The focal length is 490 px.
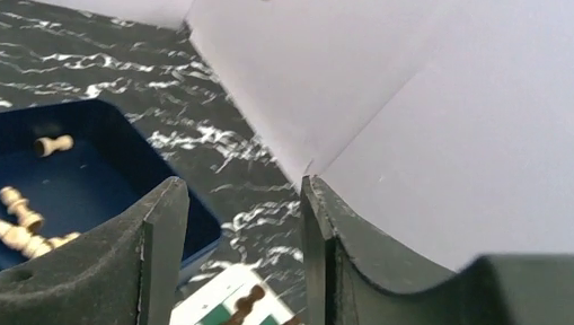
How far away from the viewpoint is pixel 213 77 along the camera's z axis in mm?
746

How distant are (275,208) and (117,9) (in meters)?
0.424

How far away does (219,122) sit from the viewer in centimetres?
66.6

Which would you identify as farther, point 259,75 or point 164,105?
point 259,75

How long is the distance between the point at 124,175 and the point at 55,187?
2.75 inches

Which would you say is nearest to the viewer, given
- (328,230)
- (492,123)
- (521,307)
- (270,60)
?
(521,307)

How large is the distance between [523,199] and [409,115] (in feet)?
0.500

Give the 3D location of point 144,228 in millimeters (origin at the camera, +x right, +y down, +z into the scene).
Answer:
(-29, 13, 99)

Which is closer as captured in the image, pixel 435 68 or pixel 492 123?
pixel 492 123

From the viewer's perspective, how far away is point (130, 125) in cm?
45.9

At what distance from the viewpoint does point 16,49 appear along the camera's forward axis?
0.524 meters

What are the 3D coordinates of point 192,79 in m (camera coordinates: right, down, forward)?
(-0.139, -0.122, 0.705)

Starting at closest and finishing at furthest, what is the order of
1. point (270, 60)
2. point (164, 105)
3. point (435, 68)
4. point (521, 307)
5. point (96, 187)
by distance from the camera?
1. point (521, 307)
2. point (96, 187)
3. point (435, 68)
4. point (164, 105)
5. point (270, 60)

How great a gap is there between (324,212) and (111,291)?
51 millimetres

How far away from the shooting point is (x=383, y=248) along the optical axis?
0.294ft

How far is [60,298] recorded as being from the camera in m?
0.056

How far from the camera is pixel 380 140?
61.0 centimetres

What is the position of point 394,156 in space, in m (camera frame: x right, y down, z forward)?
(0.129, -0.008, 0.599)

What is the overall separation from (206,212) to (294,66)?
12.74 inches

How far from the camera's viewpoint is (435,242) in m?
0.571

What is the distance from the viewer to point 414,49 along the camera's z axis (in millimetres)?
577

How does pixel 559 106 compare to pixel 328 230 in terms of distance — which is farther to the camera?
pixel 559 106

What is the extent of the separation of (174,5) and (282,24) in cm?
23.0
